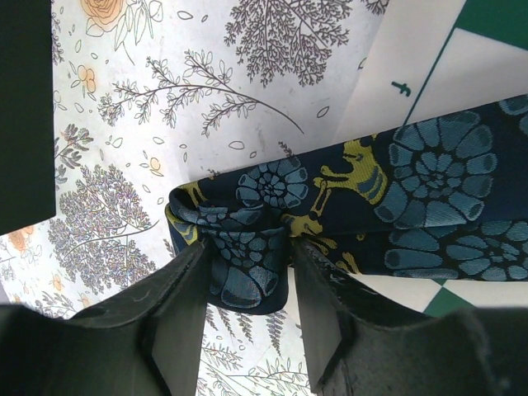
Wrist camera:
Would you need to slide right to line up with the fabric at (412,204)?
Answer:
yes
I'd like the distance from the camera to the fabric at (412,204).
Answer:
Somewhere near 11.0 cm.
